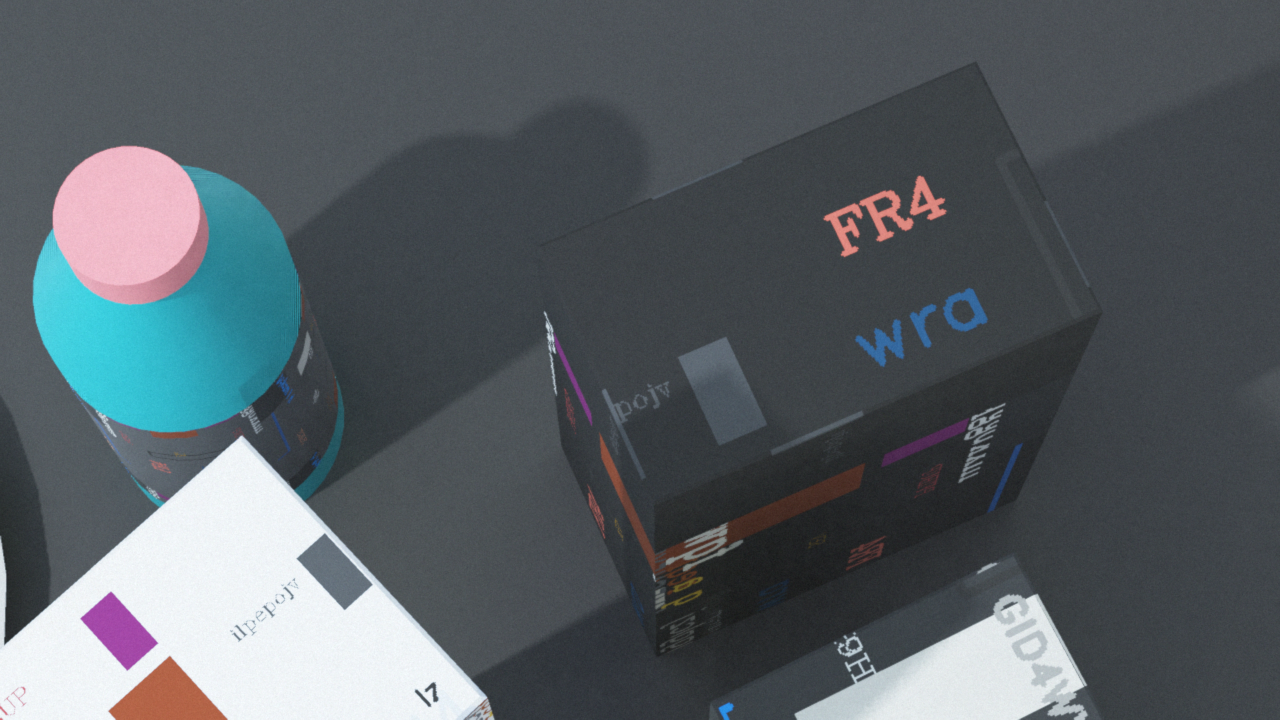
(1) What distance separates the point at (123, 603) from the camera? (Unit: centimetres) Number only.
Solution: 49
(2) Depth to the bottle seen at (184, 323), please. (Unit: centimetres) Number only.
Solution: 66
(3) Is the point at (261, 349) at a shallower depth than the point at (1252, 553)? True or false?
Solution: True.
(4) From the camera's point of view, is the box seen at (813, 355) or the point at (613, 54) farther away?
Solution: point at (613, 54)
